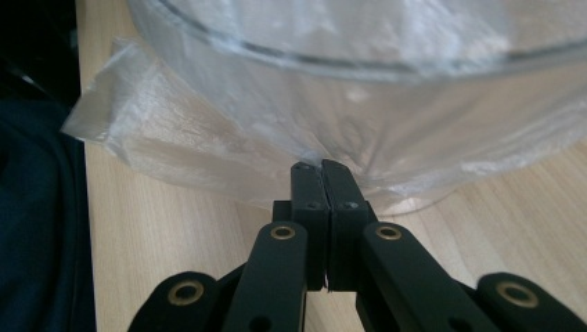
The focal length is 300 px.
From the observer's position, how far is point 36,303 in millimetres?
195

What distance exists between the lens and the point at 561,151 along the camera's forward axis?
18.2cm

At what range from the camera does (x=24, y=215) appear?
203 millimetres

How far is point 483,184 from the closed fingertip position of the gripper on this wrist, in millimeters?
133

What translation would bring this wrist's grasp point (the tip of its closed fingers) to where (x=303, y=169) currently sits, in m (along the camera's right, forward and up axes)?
(-0.005, 0.002, 0.005)

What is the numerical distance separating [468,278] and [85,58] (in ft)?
1.275

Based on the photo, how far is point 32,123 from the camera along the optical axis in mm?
267

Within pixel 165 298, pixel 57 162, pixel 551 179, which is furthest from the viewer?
pixel 57 162

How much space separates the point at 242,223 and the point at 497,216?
161mm

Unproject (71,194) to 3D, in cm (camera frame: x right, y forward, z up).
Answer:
(-17.4, 23.4, -2.2)

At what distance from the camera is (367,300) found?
7.2cm

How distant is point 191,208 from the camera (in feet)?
0.729

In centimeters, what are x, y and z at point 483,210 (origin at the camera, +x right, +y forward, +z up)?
(11.7, 18.2, -2.8)

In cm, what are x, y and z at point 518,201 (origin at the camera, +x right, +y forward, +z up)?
(13.6, 18.1, -2.2)

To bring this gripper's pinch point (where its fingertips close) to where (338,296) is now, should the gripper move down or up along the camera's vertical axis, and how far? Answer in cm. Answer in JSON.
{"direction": "down", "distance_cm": 7.3}

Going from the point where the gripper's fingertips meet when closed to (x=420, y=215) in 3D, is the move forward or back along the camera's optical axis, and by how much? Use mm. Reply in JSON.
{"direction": "forward", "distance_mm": 76}

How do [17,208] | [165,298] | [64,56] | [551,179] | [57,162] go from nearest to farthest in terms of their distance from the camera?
[165,298]
[551,179]
[17,208]
[57,162]
[64,56]

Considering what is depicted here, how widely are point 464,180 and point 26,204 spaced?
291mm

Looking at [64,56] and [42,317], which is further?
[64,56]

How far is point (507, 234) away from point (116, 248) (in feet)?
0.856

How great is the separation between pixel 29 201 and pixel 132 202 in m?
0.065

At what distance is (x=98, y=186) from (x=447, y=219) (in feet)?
0.860

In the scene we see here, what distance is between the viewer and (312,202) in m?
0.084

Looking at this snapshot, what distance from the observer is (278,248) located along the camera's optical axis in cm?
6.6

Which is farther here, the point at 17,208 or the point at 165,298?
the point at 17,208

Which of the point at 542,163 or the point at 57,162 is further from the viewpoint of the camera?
the point at 57,162

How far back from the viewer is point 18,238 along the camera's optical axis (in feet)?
0.639
